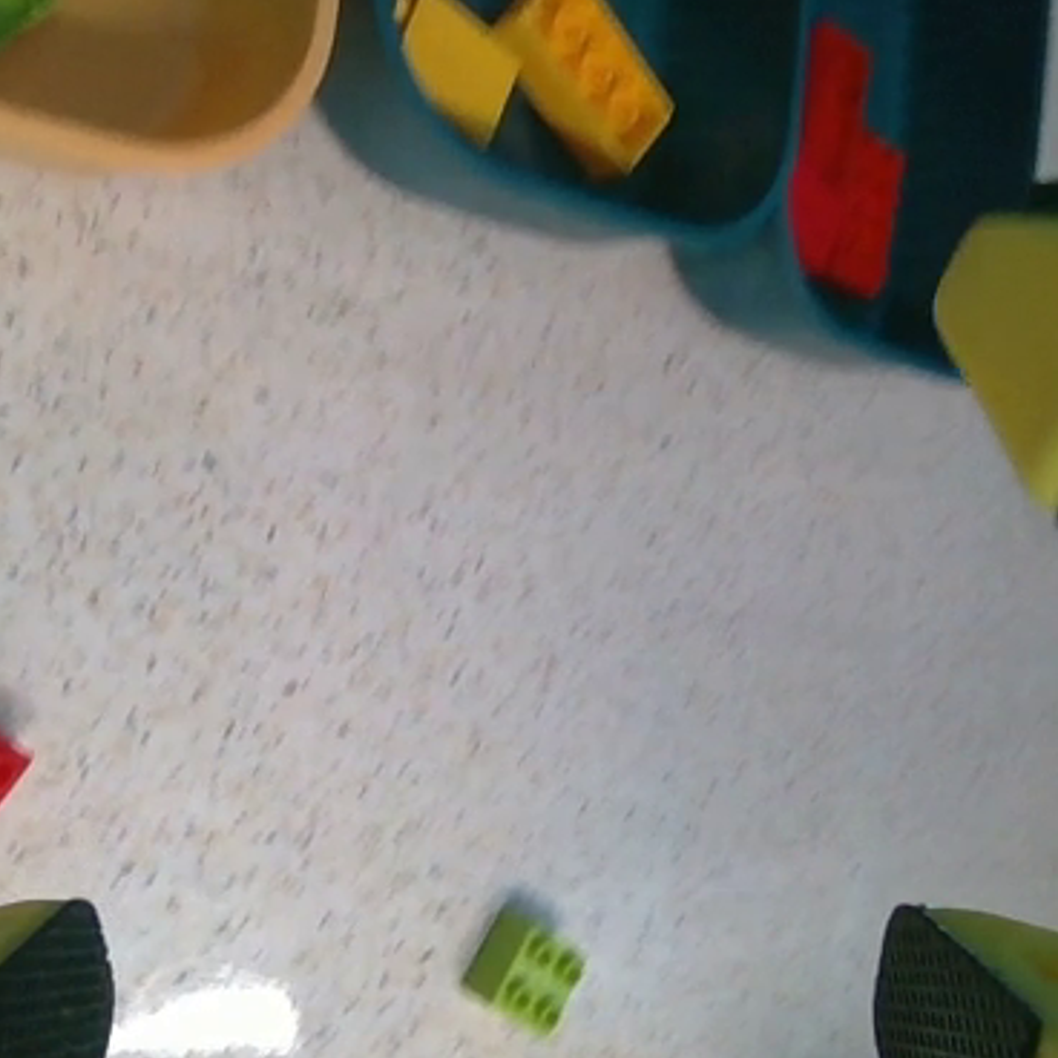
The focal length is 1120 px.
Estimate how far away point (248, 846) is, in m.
0.343
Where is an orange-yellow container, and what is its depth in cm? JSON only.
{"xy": [179, 50], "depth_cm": 31.1}
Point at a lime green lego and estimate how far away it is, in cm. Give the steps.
Position in the image: (524, 970)
Edge pixels: (480, 946), (567, 996)
Size in the image = √((567 - 480)² + (996 - 946)²) = 100 px
Actual size ≈ 3.6 cm
Depth = focal length × actual size / size in the image = 1120 × 3.6 / 100 = 40.3 cm
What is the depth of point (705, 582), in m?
0.458
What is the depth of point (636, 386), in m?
0.431
